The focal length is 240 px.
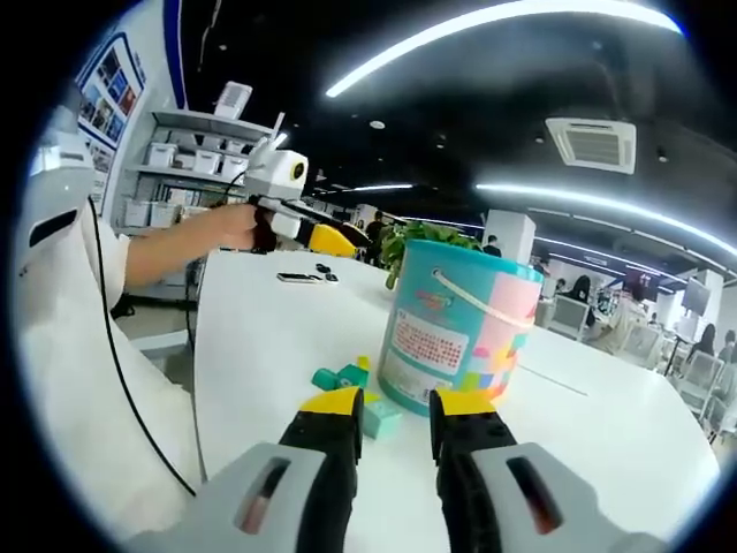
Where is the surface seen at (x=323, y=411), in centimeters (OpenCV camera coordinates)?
(-2.5, 5.1, 8.2)

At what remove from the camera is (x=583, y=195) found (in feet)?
9.09

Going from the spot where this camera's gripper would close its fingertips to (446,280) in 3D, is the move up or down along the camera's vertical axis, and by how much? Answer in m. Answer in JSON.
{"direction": "up", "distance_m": 0.056}

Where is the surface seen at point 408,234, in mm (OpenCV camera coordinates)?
(63, -142, 726)

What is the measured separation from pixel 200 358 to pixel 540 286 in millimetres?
442

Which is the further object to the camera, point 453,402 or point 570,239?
point 570,239

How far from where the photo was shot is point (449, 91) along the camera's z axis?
195.9cm

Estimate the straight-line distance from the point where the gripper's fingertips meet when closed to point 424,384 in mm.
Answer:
150

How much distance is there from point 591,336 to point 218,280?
3324 millimetres

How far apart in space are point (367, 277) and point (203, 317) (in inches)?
37.16

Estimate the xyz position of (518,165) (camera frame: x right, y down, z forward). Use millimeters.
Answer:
(2030, -1790, 3031)

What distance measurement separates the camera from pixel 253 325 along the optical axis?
1.264 ft

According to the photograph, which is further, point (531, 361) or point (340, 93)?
point (340, 93)

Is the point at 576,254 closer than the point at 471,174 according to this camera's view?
No

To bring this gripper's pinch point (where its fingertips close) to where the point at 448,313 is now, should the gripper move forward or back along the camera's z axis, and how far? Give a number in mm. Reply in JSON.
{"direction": "forward", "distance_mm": 118}

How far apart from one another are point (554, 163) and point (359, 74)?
8.978 feet

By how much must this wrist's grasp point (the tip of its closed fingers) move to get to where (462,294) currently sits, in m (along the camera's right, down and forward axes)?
(0.064, -0.042, 0.108)

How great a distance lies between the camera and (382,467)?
172 millimetres

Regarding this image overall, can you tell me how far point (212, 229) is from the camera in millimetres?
253

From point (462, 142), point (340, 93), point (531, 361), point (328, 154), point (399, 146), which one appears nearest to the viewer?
point (531, 361)

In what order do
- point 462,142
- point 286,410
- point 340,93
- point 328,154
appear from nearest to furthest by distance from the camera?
1. point 286,410
2. point 340,93
3. point 462,142
4. point 328,154

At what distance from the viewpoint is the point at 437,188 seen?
5.26 meters

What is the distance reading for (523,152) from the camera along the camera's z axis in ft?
8.62

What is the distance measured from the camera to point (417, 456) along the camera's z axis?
19.1 cm

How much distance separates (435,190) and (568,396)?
564.3cm

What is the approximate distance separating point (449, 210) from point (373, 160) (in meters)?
2.48

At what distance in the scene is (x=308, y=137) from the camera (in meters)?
3.92
